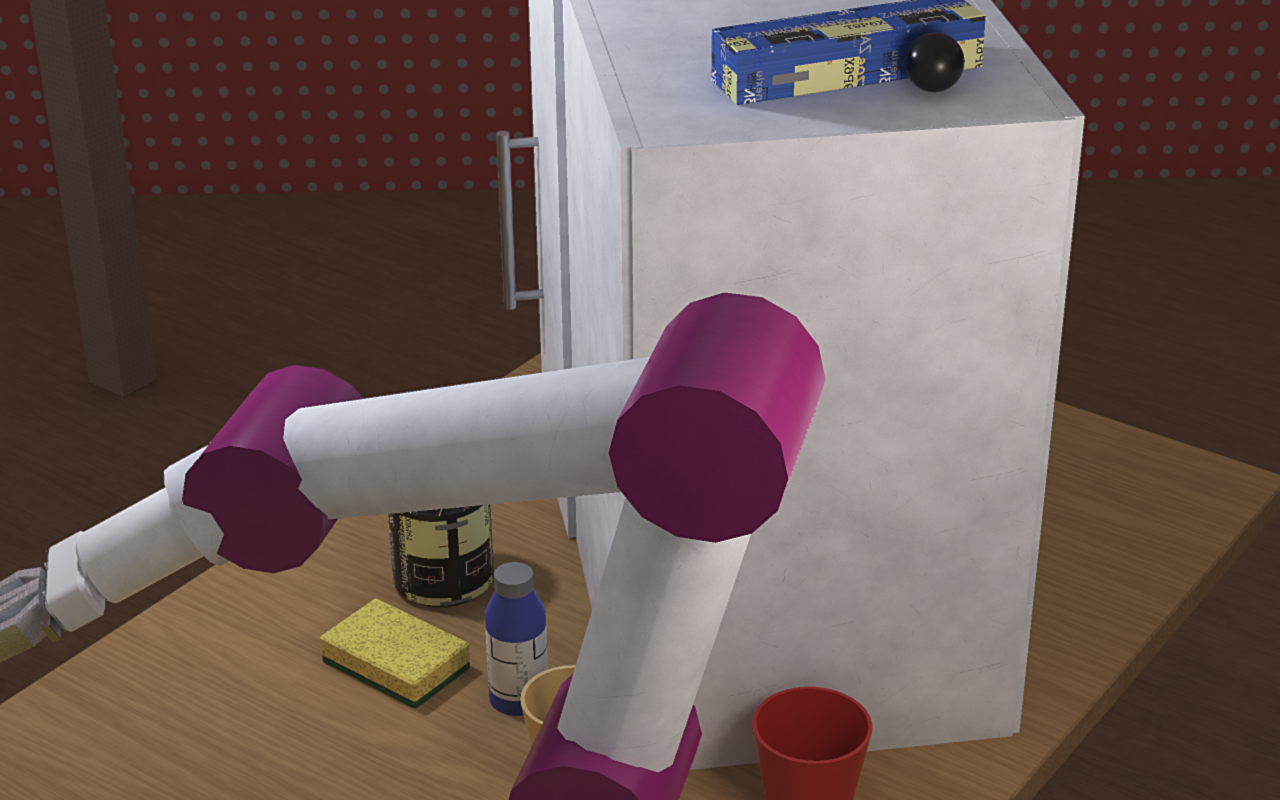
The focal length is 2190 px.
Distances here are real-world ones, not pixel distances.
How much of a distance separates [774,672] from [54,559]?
529mm

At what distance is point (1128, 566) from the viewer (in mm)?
1898

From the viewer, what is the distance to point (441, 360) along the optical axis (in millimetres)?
4005

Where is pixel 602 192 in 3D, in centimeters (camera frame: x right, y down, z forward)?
(-2.6, -14.4, 152.2)

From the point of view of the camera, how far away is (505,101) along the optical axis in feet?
14.846

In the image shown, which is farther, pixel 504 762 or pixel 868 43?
pixel 504 762

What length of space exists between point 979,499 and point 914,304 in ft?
0.575

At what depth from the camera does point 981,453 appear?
156.2cm

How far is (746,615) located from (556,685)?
0.520 feet

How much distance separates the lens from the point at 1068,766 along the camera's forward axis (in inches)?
119.14

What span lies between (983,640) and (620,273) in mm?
426

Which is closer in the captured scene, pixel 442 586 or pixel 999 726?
pixel 999 726

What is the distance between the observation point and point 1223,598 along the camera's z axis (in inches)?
132.26

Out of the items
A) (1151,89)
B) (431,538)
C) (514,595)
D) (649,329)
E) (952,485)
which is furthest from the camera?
(1151,89)

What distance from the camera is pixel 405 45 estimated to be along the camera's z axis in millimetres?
4457

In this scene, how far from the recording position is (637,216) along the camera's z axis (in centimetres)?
142.5

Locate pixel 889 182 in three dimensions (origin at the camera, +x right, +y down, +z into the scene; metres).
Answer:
(0.164, -0.143, 1.440)
